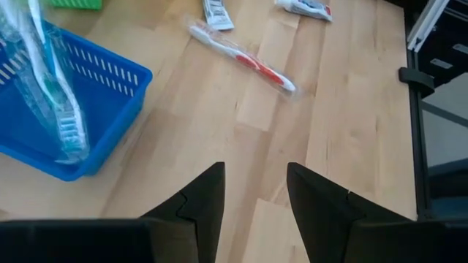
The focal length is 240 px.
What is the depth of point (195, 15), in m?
0.333
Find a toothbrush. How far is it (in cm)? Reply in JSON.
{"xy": [200, 31], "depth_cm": 31.1}
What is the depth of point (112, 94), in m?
0.258
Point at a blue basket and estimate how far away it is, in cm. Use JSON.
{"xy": [111, 79], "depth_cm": 24.4}
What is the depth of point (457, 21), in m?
0.446
